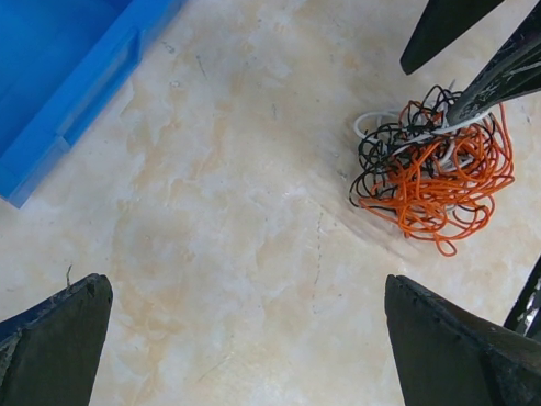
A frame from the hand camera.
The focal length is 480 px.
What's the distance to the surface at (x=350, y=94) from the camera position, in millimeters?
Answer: I'd say 349 mm.
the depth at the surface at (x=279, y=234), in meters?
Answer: 0.316 m or so.
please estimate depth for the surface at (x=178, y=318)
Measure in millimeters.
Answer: I'd say 288 mm.
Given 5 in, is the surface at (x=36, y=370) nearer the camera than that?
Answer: yes
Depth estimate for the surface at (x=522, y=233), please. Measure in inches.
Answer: Maybe 14.7 in.
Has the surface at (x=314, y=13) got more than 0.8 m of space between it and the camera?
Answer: no
